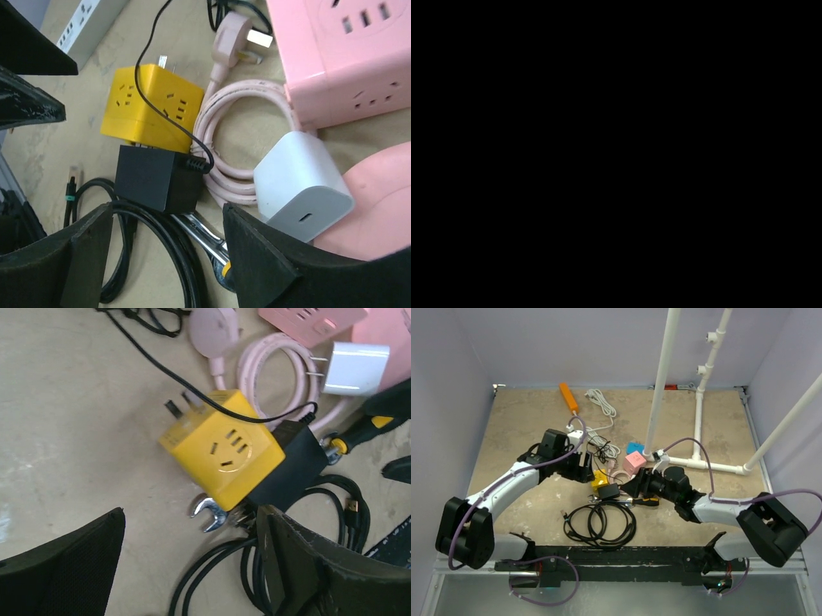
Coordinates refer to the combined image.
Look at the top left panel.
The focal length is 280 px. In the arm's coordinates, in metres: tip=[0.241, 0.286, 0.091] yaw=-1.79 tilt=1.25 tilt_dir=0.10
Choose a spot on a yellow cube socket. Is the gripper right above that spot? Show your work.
Yellow cube socket: at (152, 131)
Going straight down, the gripper lands at: (241, 216)
Error right in the image ~ -0.037 m
Error up in the image ~ 0.061 m
Image right, in the arm's axes = (cos(yaw), sin(yaw)) = (cos(-1.79), sin(-1.79)) = (-0.217, -0.976)
Image up, in the arm's axes = (-sin(yaw), cos(yaw)) = (0.976, -0.217)
Move = error right * image right + error up * image up = -0.037 * (-0.217, -0.976) + 0.061 * (0.976, -0.217) = (0.068, 0.023) m
New position = tip + move = (0.241, 0.286) + (0.068, 0.023) = (0.309, 0.309) m
Distance to move = sqrt(0.068**2 + 0.023**2) = 0.072 m
Lined up (within 0.02 m)? 0.072 >= 0.02, so no
